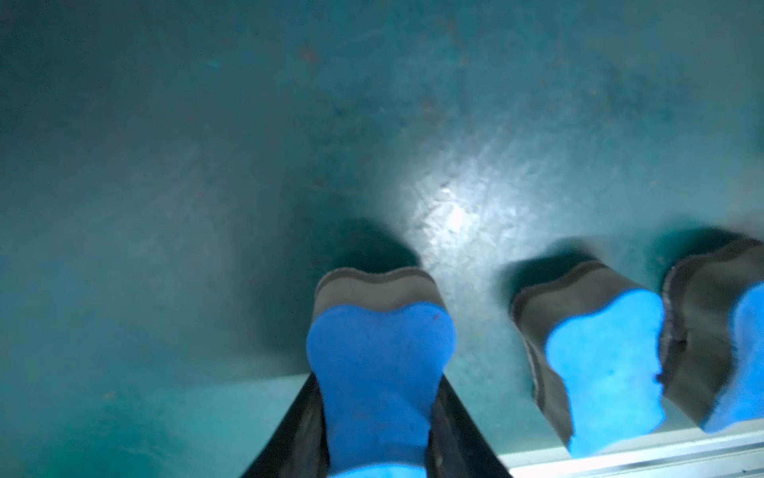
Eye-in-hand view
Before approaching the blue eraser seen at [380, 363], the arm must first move 0.0 centimetres right and 2.7 centimetres up.
